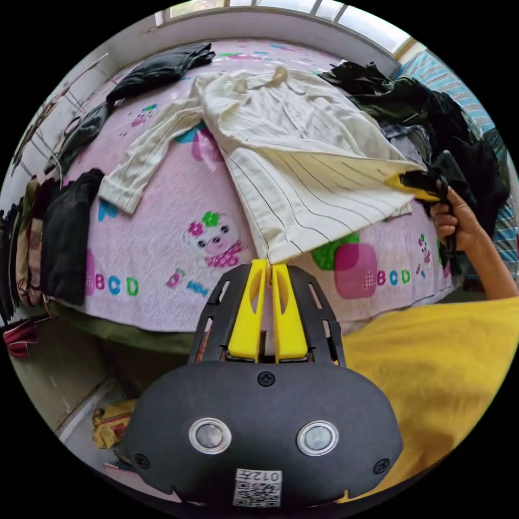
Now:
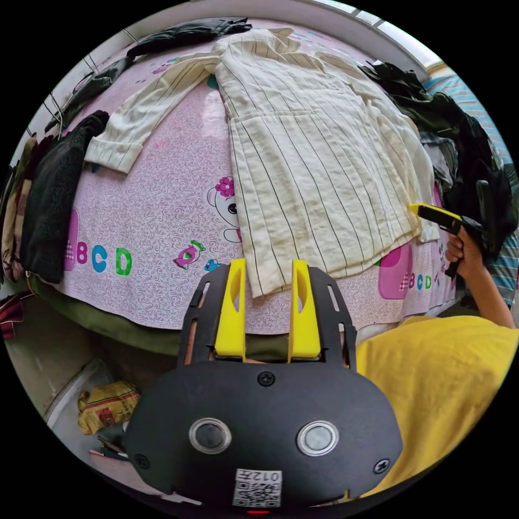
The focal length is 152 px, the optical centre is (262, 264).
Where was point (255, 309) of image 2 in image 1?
hidden
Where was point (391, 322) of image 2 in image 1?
[361, 319]
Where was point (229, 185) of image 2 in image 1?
[197, 227]
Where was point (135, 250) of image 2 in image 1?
[140, 277]
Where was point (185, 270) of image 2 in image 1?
[174, 289]
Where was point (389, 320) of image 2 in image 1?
[357, 317]
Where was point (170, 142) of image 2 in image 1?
[154, 197]
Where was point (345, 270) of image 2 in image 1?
hidden
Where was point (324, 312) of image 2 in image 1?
moved
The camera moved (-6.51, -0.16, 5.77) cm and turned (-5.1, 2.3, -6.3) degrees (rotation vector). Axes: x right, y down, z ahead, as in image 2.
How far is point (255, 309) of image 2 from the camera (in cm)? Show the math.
Same point in image 1: hidden, so can't triangulate
Depth ≈ 16.3 cm
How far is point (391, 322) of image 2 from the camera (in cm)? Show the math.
Same point in image 1: (361, 319)
Lens distortion: too large to triangulate
Depth ≈ 19.9 cm
